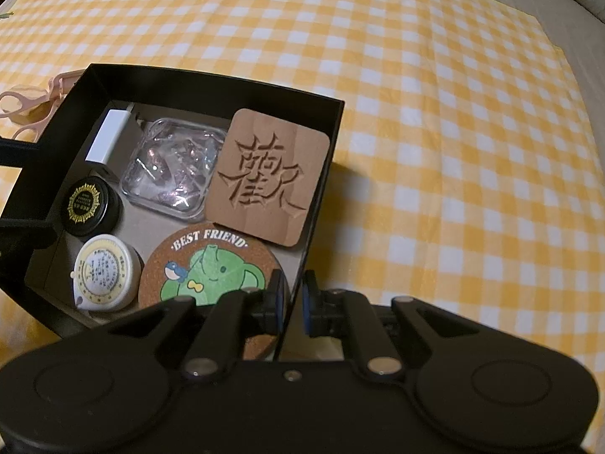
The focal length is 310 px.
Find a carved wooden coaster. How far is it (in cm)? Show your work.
Location: (271, 160)
Edge pixels: (247, 233), (283, 120)
Span in pixels = √((283 − 247)² + (233 − 120)²) = 119 px
Real span ≈ 7.3 cm
Depth = focal length × real span ÷ span in pixels = 310 × 7.3 ÷ 119 = 19.0 cm
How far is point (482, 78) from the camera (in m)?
0.281
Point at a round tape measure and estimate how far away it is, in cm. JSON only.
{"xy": [107, 268], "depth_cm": 17.5}
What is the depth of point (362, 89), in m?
0.260
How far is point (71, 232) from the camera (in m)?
0.185
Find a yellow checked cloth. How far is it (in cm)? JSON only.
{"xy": [464, 198], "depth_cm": 22.2}
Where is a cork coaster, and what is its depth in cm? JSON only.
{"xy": [205, 261], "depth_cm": 19.1}
